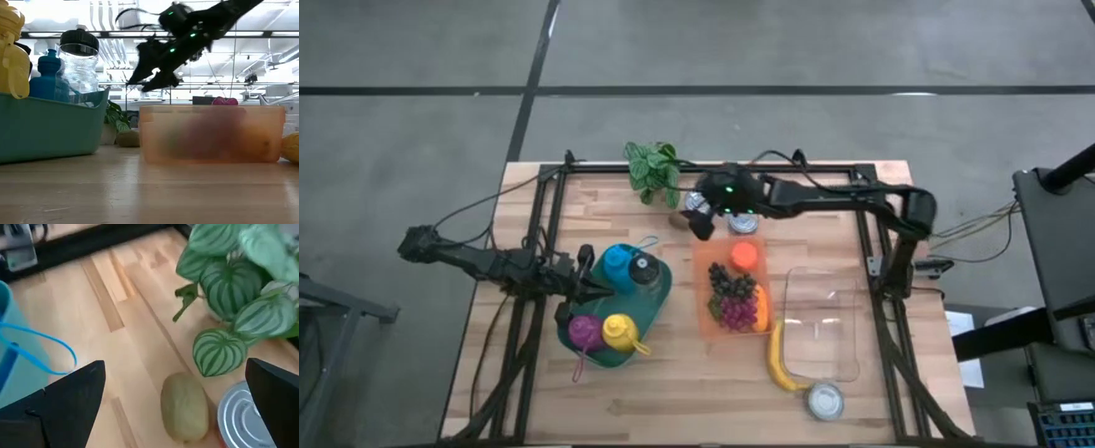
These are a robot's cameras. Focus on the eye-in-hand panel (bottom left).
* **the kiwi at pixel (184, 406) breadth:** 4.6 centimetres
* **physical length of the kiwi at pixel (184, 406):** 6.7 centimetres
* **the kiwi at pixel (184, 406) camera range:** 21.3 centimetres
* **distance from the tin can at pixel (250, 424) to the kiwi at pixel (184, 406):** 6.6 centimetres
